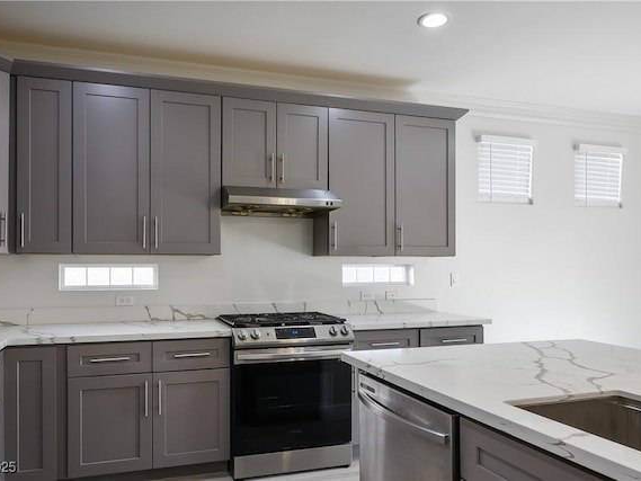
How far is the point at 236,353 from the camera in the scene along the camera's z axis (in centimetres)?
320

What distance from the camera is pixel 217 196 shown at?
3.52 m

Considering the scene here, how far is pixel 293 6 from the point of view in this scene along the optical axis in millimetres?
2918

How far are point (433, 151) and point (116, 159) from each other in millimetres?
2209

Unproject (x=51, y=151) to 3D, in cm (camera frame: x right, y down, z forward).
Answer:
(-156, -52, 318)

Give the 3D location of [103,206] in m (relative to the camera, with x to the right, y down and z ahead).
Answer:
(-1.30, -0.20, 3.27)

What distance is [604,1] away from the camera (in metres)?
2.89

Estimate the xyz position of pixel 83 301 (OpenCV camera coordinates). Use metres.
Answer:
(-1.53, 0.39, 3.55)

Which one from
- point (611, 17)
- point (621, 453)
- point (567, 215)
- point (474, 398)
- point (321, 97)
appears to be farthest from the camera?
point (567, 215)

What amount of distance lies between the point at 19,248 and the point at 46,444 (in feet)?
3.56

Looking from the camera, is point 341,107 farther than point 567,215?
No

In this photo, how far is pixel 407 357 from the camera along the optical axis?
216 centimetres

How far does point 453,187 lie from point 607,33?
4.51 feet

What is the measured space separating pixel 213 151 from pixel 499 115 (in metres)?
2.56

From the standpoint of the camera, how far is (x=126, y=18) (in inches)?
120

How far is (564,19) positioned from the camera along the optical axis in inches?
122

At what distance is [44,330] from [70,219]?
658 millimetres

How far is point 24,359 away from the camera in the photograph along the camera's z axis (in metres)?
2.87

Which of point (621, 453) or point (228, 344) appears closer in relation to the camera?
point (621, 453)

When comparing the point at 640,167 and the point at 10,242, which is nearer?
the point at 10,242

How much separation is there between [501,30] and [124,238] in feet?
8.35

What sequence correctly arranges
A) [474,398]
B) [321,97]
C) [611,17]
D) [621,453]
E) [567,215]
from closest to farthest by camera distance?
[621,453]
[474,398]
[611,17]
[321,97]
[567,215]

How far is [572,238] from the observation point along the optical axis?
5.01m
